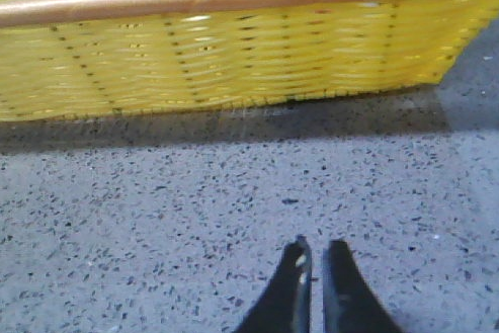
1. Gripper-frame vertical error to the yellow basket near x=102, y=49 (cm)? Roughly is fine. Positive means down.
-4
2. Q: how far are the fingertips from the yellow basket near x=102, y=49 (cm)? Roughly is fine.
13
